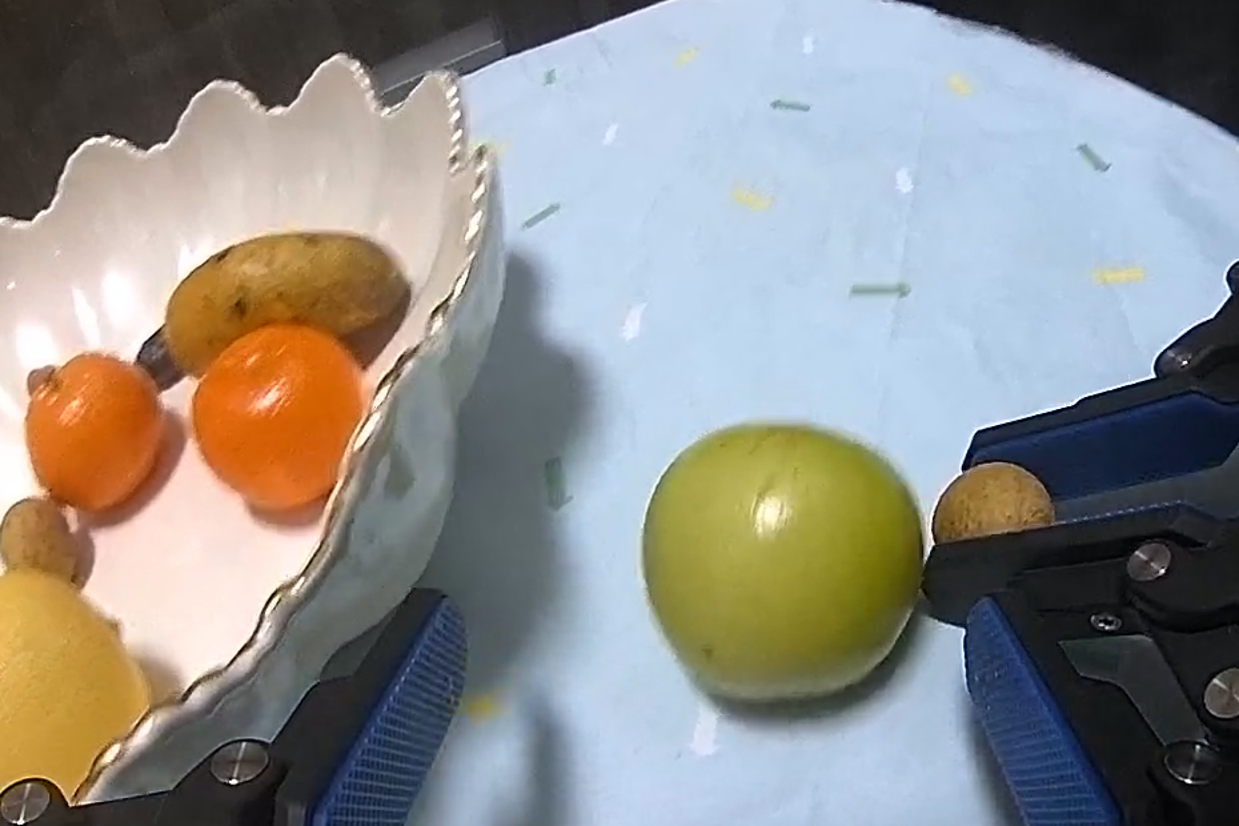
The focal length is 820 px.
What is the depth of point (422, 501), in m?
0.13
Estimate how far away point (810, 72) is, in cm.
30.7
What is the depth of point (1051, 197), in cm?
22.8
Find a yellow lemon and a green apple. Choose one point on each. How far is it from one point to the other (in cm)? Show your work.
Yellow lemon: at (47, 697), depth ≈ 10.4 cm
Green apple: at (780, 534), depth ≈ 11.9 cm
Gap across the image ≈ 13.6 cm
Depth gap = 11.9 - 10.4 = 1.5 cm
Straight-line distance = sqrt(gap across the image^2 + depth gap^2) = sqrt(13.6^2 + 1.5^2) = 13.7 cm
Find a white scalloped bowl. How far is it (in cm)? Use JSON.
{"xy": [232, 606], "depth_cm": 16.4}
